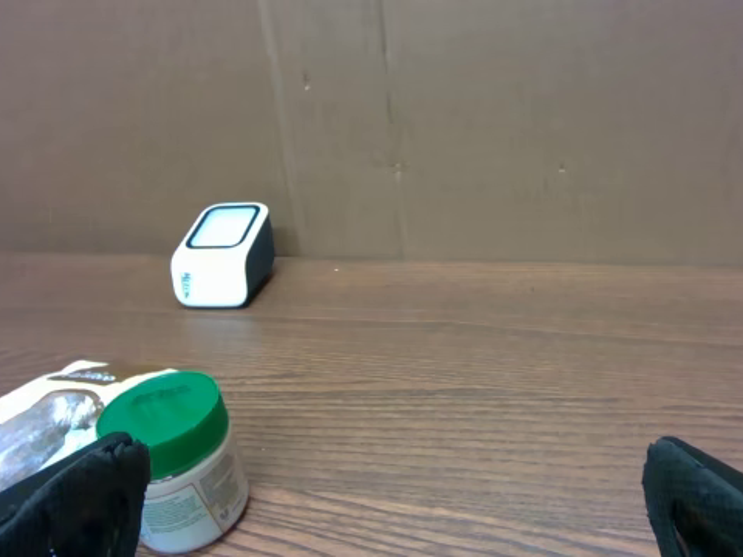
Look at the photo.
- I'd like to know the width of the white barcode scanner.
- 111mm
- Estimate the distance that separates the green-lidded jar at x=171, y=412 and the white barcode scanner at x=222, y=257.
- 299mm
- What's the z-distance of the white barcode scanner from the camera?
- 549mm
